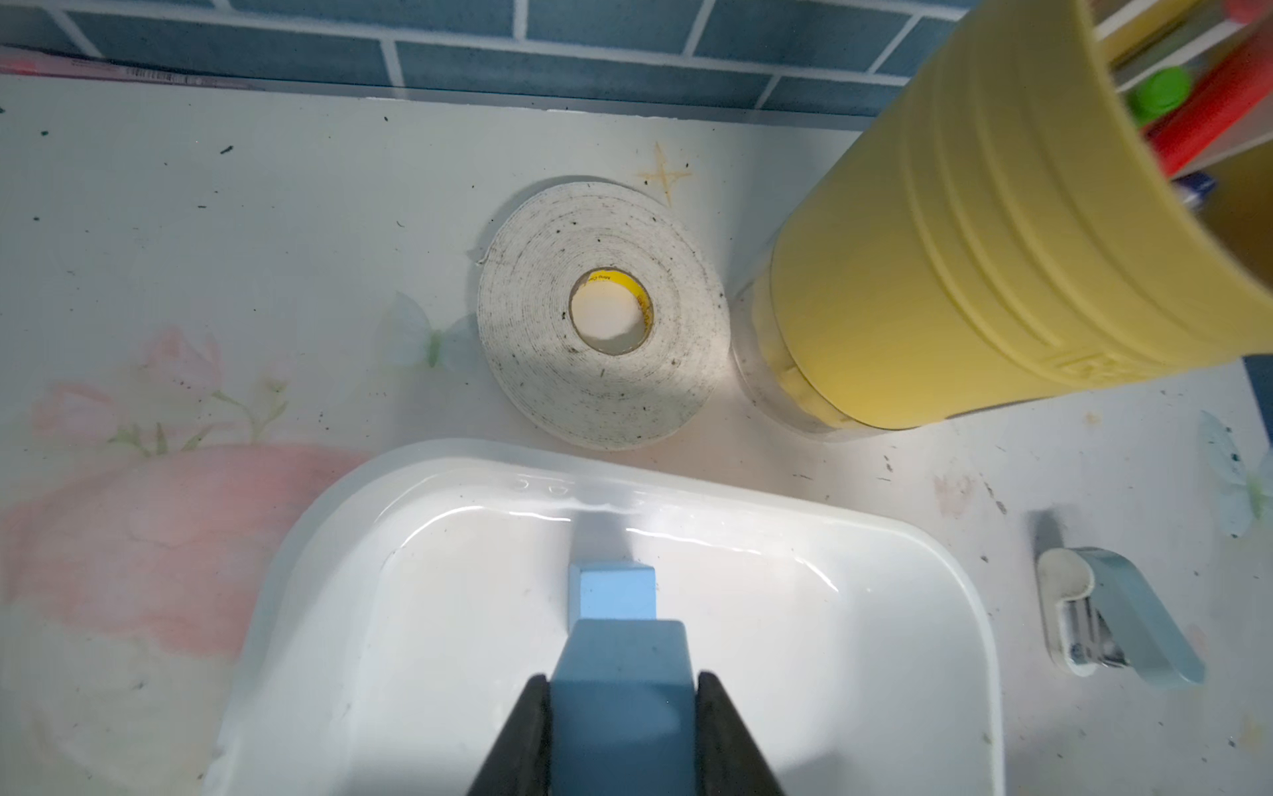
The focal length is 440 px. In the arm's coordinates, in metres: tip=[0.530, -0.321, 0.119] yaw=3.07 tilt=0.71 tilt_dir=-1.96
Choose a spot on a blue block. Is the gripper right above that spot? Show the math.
Blue block: pixel (620, 694)
Where the gripper would land: (622, 679)
Error right in the picture ≈ -0.004 m
Error up in the picture ≈ 0.002 m
Picture right, in the arm's axes = (cos(yaw), sin(yaw)) = (cos(3.07), sin(3.07)) = (-0.997, 0.072)
Picture up, in the arm's axes = (-sin(yaw), cos(yaw)) = (-0.072, -0.997)
Move = error right · picture right + error up · picture up = -0.004 · (-0.997, 0.072) + 0.002 · (-0.072, -0.997) = (0.004, -0.002) m
New position = tip + move = (0.530, -0.321) + (0.004, -0.002) = (0.534, -0.323) m
Distance to move = √(0.004² + (-0.002)²) = 0.004 m
Lined up (within 0.02 m)? 0.004 < 0.02, so yes
